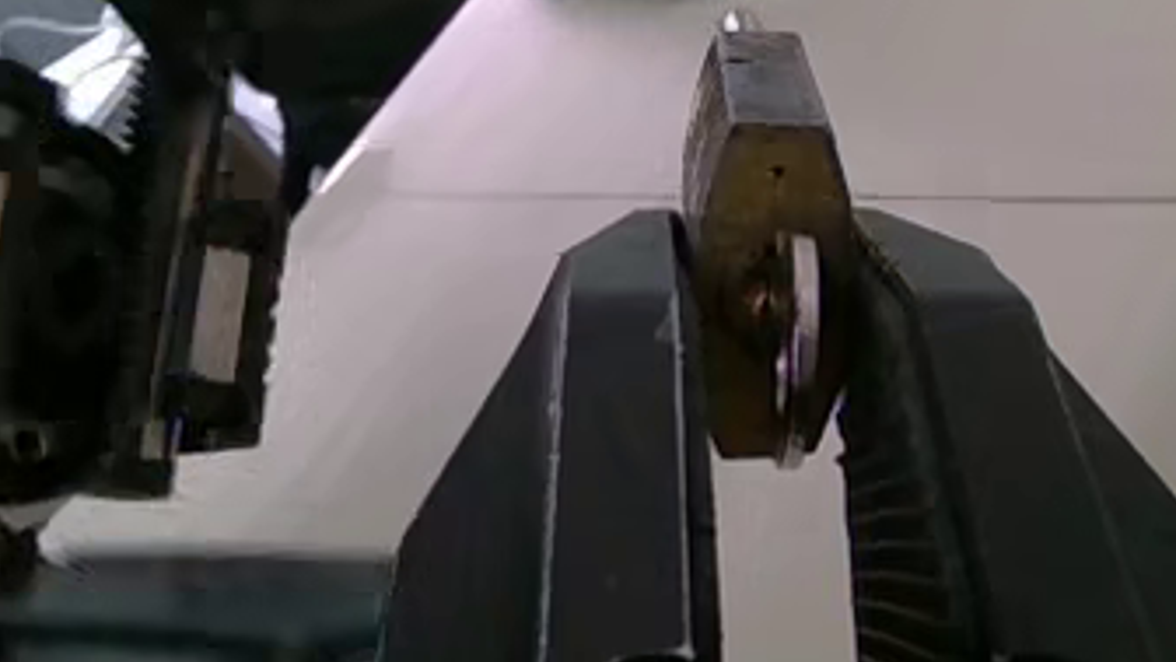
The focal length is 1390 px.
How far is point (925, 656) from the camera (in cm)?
6.5
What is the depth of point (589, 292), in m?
0.082
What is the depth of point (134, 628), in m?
0.139
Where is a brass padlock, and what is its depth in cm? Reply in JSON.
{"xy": [768, 201], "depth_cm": 8.9}
